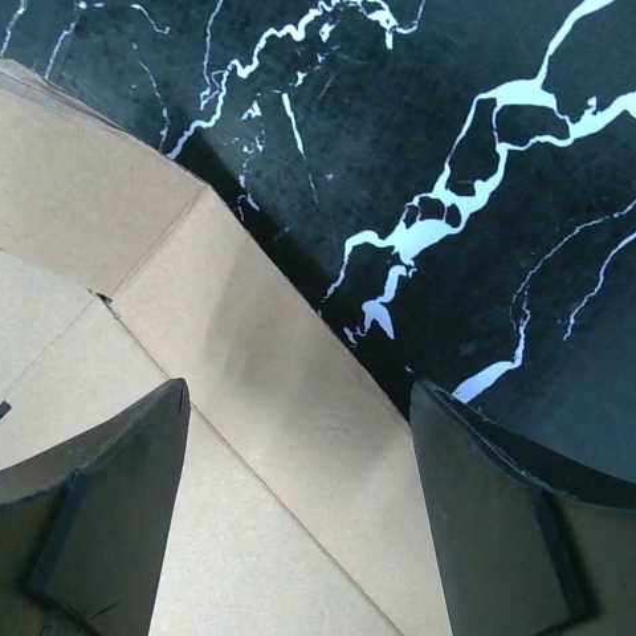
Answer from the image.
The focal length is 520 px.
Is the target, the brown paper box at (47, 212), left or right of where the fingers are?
left
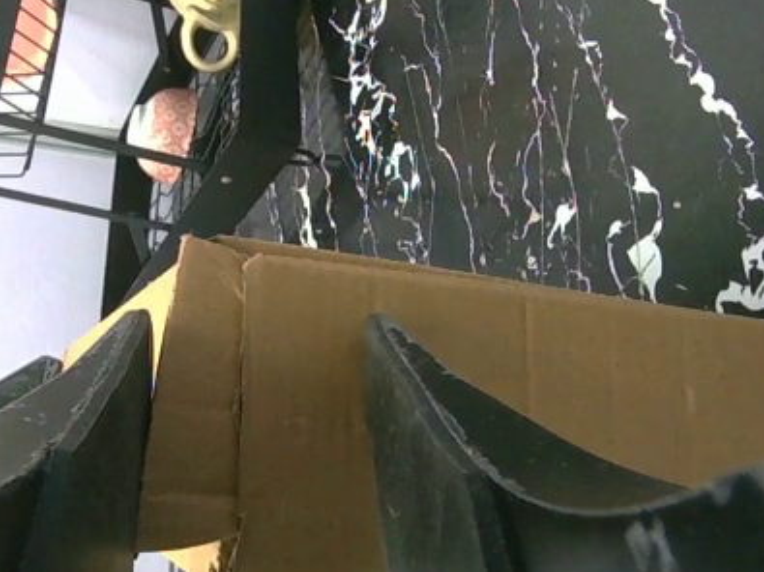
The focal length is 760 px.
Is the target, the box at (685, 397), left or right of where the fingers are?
right
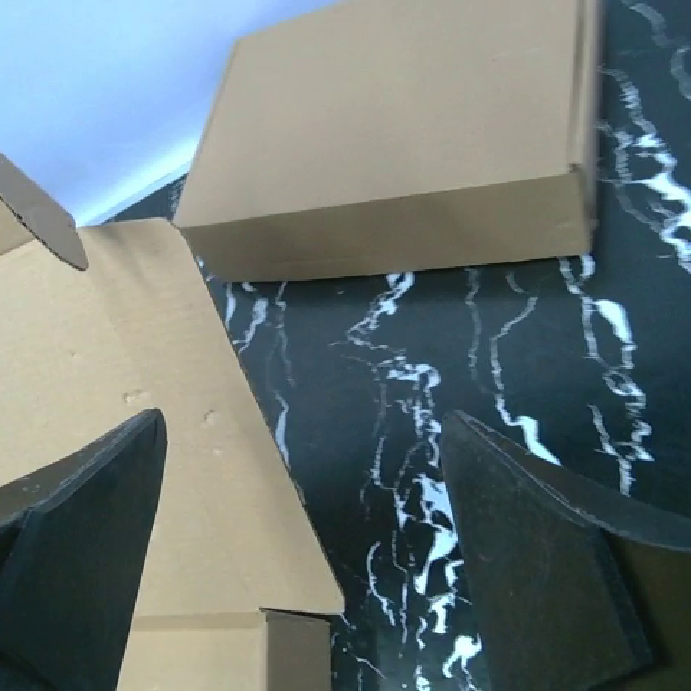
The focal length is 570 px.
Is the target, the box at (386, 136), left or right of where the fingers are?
right
